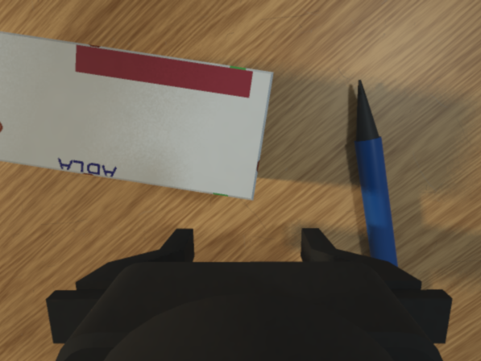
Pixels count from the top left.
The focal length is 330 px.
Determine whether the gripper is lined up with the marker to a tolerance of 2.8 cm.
No
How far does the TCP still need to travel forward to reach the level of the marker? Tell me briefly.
1.5 cm in the pointing direction.
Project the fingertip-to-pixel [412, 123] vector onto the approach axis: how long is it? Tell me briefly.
2.9 cm.
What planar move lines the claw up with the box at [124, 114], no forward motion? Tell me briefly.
4.5 cm to the left and 5.9 cm up, roughly.
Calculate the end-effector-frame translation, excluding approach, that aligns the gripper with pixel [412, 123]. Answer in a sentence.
Move 8.4 cm to the right and 5.4 cm up.
